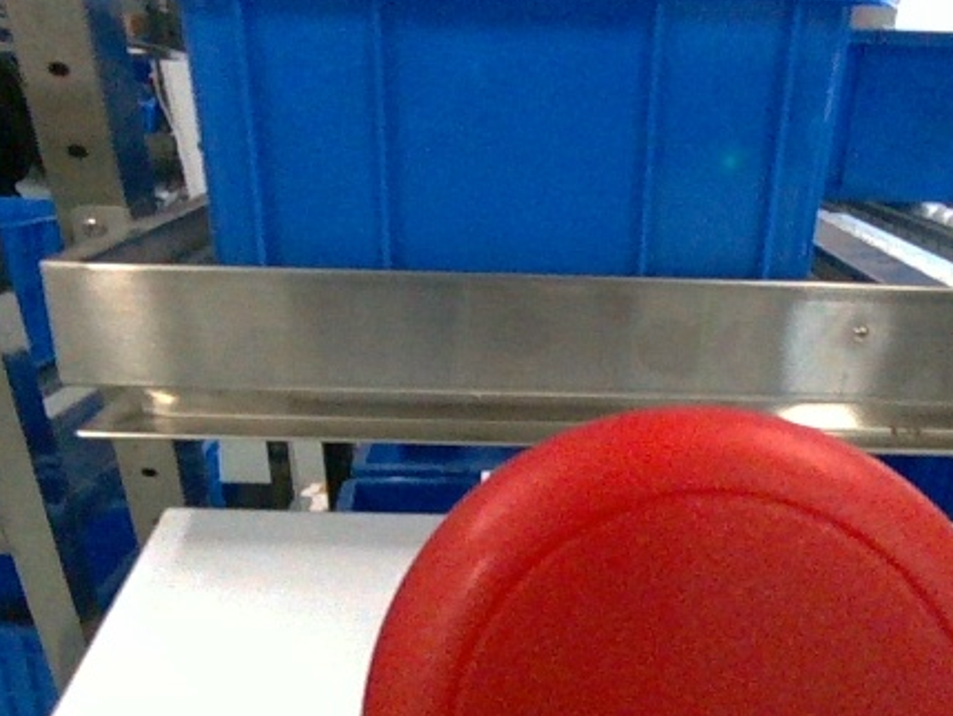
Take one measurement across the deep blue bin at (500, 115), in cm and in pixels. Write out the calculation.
True span ≈ 32.0 cm
Opposite edges: (199, 108), (833, 123)
Apparent span = √((833 − 199)² + (123 − 108)²) = 634 px
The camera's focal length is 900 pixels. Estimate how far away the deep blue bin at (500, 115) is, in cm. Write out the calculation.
Depth = focal length × true span ÷ apparent span = 900 × 32.0 ÷ 634 = 45.4 cm
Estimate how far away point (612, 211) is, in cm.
46.2
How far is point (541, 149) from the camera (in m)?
0.45
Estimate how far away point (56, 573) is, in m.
0.61
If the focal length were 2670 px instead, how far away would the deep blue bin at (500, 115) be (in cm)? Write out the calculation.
Depth = focal length × true span ÷ apparent span = 2670 × 32.0 ÷ 634 = 134.8 cm
